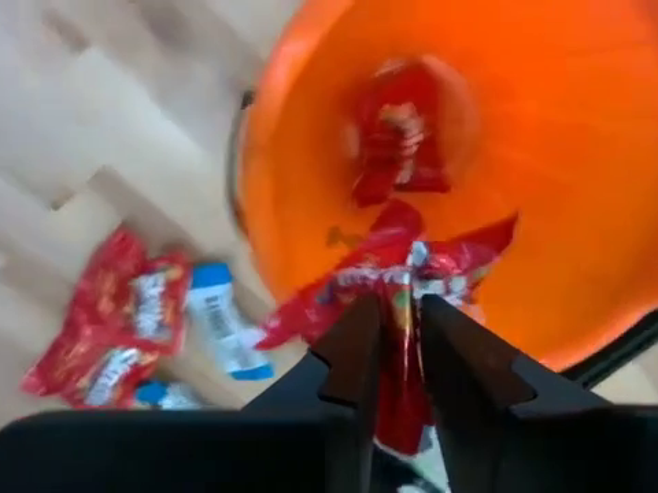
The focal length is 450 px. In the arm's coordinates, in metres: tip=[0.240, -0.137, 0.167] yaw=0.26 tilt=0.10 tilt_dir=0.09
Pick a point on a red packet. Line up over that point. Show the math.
Red packet: pixel (399, 326)
Spot straight below the gripper: (410, 319)
Offset right in the picture ~ -0.005 m
Offset up in the picture ~ 0.004 m
Picture right, in the arm's axes = (cos(yaw), sin(yaw)) = (cos(0.26), sin(0.26)) = (0.966, 0.257)
Picture up, in the arm's axes = (-sin(yaw), cos(yaw)) = (-0.257, 0.966)
Move = offset right * picture right + offset up * picture up = -0.005 * (0.966, 0.257) + 0.004 * (-0.257, 0.966) = (-0.006, 0.003) m
Goal = tip + move = (0.240, -0.137) + (-0.006, 0.003) = (0.234, -0.134) m
Distance to move = sqrt((-0.006)**2 + 0.003**2) = 0.007 m
Lined up before moving (within 0.02 m)? 0.007 < 0.02, so yes
